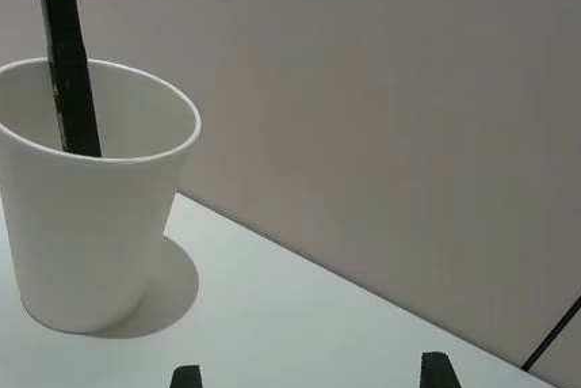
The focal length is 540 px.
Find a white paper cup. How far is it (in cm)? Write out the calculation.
Location: (87, 219)
Edge pixels: (5, 207), (181, 169)
Apparent size = √((181 − 5)² + (207 − 169)²) = 180 px
Real size ≈ 7.5 cm
Distance from the camera = focal length × real size / apparent size = 540 × 7.5 / 180 = 22.5 cm
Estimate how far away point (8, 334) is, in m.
0.255
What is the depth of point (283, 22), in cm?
29.3
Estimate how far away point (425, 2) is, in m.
0.259
